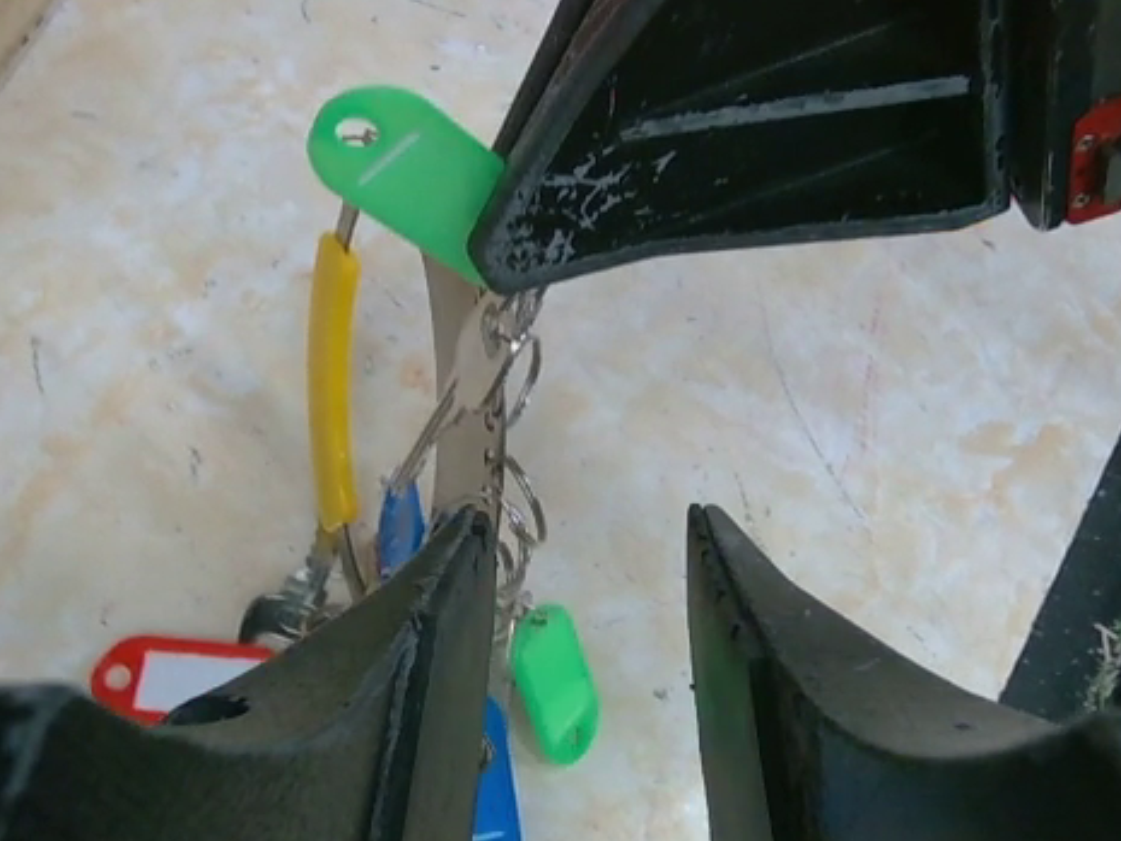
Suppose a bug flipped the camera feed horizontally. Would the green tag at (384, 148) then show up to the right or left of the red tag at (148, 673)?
left
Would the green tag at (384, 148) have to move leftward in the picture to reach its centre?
no
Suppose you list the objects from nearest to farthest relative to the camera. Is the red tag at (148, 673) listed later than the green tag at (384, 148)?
yes
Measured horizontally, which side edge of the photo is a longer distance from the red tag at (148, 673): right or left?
right
